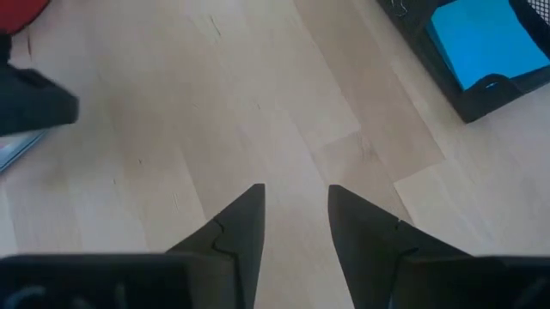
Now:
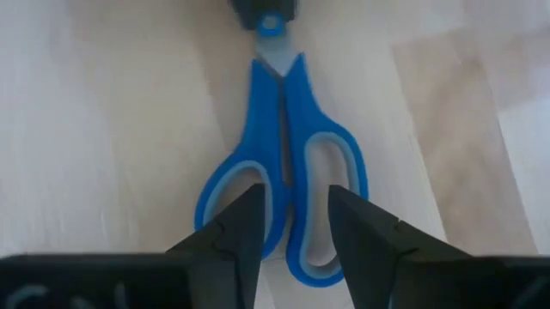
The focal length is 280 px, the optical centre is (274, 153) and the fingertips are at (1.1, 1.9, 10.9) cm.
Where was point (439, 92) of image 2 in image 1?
[348, 175]
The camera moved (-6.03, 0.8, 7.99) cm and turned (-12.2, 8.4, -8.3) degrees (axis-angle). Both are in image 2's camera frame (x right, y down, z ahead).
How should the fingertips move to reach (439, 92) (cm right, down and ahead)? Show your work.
Same point in image 1: (348, 175)
Lens distortion: small
Corrected for the turn = (348, 175) rotated by (12.2, -8.4, 8.3) degrees = (306, 123)
Parallax in x = 306 - 439 = -133 px
Pixels from centre = 306 - 274 = 32 px
Depth = (focal length · move right - pixels from centre · move ahead) / parallax = (280 · (-6.03) - 32 · 7.99) / (-133) = (-1688.4 - 255.68) / (-133) = -1944.08 / (-133) = 14.6 cm
Right of the camera ≈ 8.7 cm
Down from the camera ≈ -3.3 cm
Offset = (right, down, depth) - fingertips = (8.7, -3.3, 14.6) - (1.1, 1.9, 10.9) = (7.6, -5.2, 3.7) cm
Is that point where the fingertips would close? no
